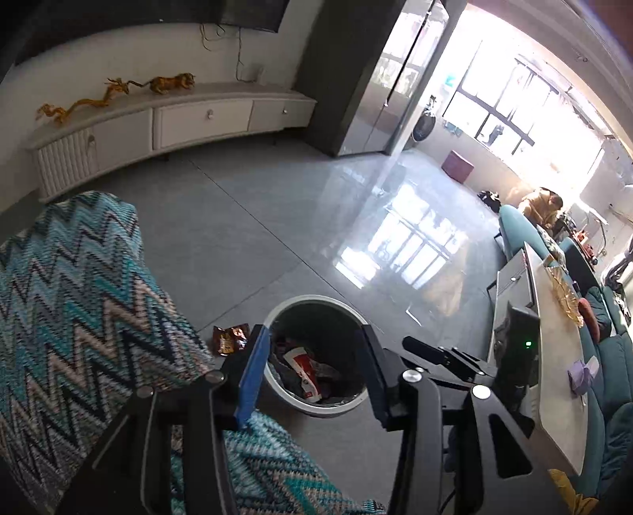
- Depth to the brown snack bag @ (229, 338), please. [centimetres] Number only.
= 66.0
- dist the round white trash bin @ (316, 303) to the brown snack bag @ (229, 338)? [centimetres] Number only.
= 31.1
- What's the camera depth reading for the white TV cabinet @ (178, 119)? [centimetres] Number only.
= 89.6
